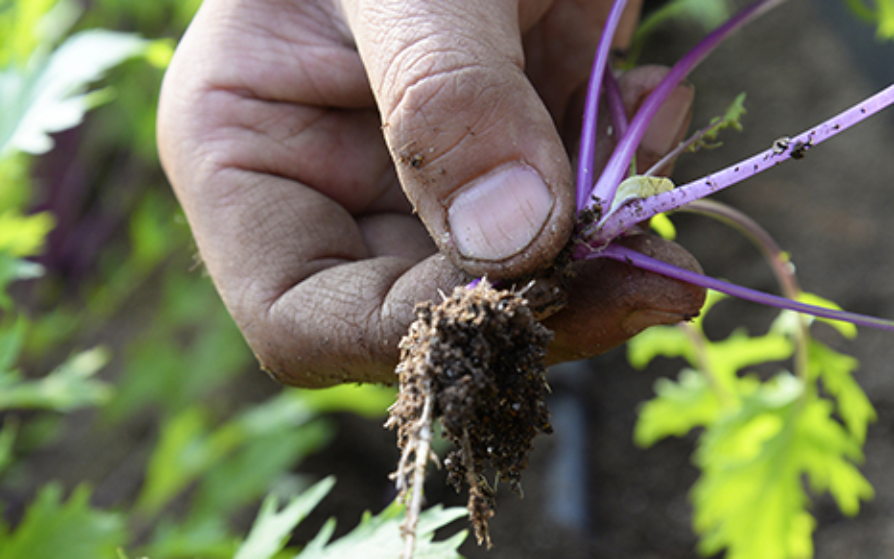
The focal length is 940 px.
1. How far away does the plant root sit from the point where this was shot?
14.9 cm
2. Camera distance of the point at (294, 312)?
17.8 cm
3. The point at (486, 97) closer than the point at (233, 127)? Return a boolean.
true
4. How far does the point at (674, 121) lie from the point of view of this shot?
19.7 cm
